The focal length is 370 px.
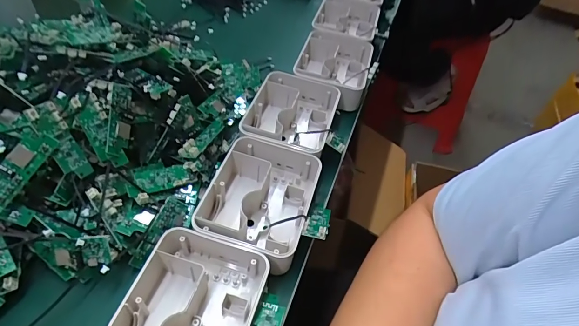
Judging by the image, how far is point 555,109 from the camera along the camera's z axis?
1.34 meters

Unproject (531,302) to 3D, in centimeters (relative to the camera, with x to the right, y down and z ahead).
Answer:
(12.6, 7.3, 19.0)

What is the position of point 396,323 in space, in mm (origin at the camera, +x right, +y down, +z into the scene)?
(77, 116, 264)

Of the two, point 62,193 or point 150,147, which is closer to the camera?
point 62,193

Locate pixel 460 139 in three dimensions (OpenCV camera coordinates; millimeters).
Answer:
(703, -97, 1504)

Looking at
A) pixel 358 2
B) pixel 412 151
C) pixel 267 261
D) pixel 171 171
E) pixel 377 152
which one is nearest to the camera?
pixel 267 261

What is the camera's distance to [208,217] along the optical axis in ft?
1.23

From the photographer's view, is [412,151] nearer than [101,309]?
No

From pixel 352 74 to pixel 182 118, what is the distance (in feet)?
0.89

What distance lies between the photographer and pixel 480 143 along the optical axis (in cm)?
156.6

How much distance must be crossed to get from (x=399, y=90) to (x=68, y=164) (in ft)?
3.39

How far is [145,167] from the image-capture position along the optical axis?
1.238 ft

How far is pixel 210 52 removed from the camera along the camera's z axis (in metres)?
0.47

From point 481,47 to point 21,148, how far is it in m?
1.24

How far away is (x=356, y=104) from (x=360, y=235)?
42.1cm

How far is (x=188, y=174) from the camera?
0.39 metres

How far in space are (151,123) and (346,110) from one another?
25.2 centimetres

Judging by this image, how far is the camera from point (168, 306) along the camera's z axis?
31.7 centimetres

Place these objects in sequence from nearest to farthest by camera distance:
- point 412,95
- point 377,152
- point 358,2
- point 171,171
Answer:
point 171,171
point 358,2
point 377,152
point 412,95

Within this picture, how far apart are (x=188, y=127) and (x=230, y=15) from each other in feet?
1.11

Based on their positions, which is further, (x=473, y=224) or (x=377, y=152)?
(x=377, y=152)

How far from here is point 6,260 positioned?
299 mm

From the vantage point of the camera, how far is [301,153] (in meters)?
0.40
